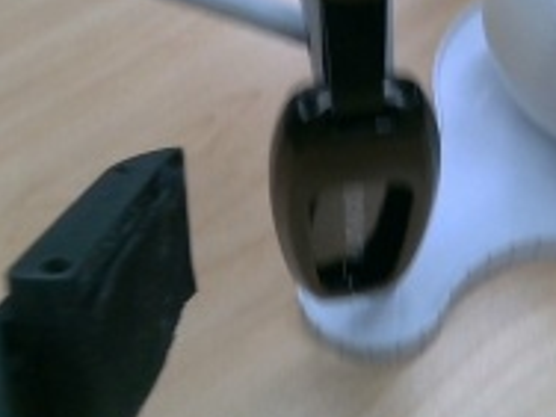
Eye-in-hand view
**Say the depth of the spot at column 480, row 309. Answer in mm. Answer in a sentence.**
The scene depth at the spot at column 480, row 309 is 239 mm.

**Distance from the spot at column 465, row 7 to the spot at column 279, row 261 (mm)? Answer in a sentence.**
The distance of the spot at column 279, row 261 from the spot at column 465, row 7 is about 178 mm.

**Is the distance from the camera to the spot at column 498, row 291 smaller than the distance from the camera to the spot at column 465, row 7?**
yes

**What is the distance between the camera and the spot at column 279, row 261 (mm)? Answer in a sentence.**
The spot at column 279, row 261 is at a depth of 264 mm.

